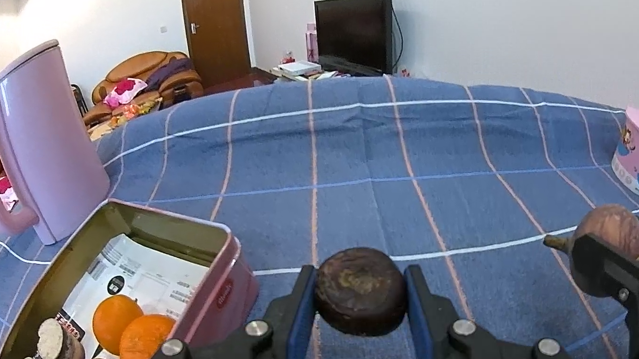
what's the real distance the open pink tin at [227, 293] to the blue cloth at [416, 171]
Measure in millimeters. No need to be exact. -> ~198 mm
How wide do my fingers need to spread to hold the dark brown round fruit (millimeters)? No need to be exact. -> 34 mm
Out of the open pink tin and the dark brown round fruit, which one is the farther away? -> The more distant is the open pink tin.
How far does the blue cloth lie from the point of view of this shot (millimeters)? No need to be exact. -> I'd estimate 269 mm.
